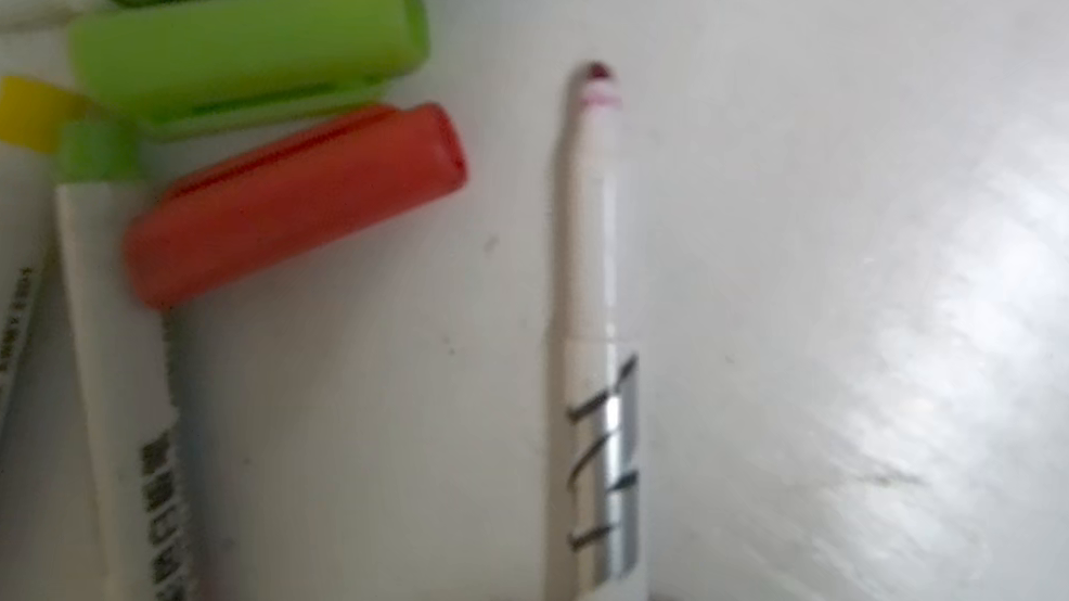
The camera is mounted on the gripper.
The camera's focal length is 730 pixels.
**Question:** To slide the red cap at [335, 179] toward the centre of the photo, which side of it should you push on, left or right?
**Answer:** Left.

**Question:** From the middle of the image, which direction, right or left, should a sideways sweep go so that it meets the red cap at [335, 179] on its way to the border?
**Answer:** Left.

